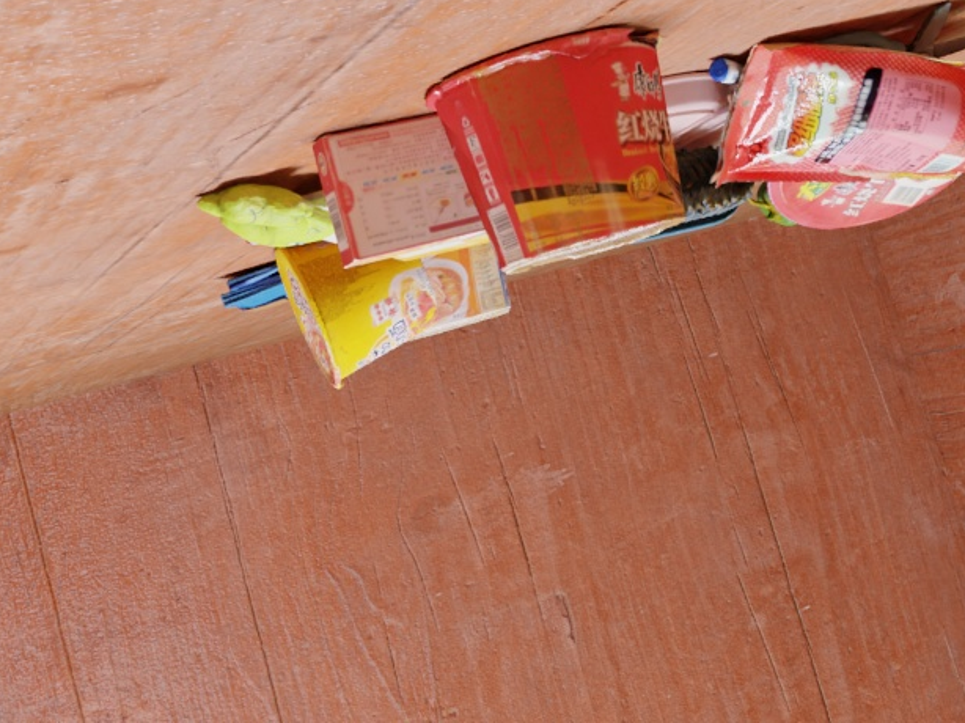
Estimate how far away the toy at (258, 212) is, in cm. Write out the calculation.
Endpoints: (198, 207), (330, 217)
Physical span ≈ 8.6 cm
Span in the image = √((330 − 198)² + (217 − 207)²) = 132 px
Focal length ≈ 1440 px
Depth = focal length × physical span / span in the image = 1440 × 8.6 / 132 = 93.8 cm
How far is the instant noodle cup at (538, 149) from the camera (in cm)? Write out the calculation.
Endpoints: (427, 104), (655, 48)
Physical span ≈ 13.2 cm
Span in the image = √((655 − 427)² + (104 − 48)²) = 235 px
Depth = focal length × physical span / span in the image = 1440 × 13.2 / 235 = 80.9 cm
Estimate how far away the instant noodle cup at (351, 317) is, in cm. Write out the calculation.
Endpoints: (280, 277), (426, 278)
Physical span ≈ 13.3 cm
Span in the image = √((426 − 280)² + (278 − 277)²) = 146 px
Depth = focal length × physical span / span in the image = 1440 × 13.3 / 146 = 131.2 cm
